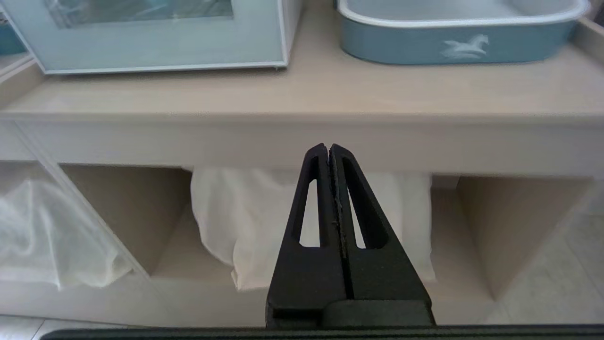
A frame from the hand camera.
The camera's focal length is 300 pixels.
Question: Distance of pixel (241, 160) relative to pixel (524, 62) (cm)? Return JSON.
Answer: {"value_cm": 42.5}

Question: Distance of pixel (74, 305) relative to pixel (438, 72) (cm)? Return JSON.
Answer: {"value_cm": 121.0}

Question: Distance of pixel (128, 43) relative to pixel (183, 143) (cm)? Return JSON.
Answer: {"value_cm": 16.1}

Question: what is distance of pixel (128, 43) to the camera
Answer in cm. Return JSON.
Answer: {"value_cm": 42.9}

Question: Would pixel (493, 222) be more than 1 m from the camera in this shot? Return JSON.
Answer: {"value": false}

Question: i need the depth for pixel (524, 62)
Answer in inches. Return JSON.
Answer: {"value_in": 17.1}

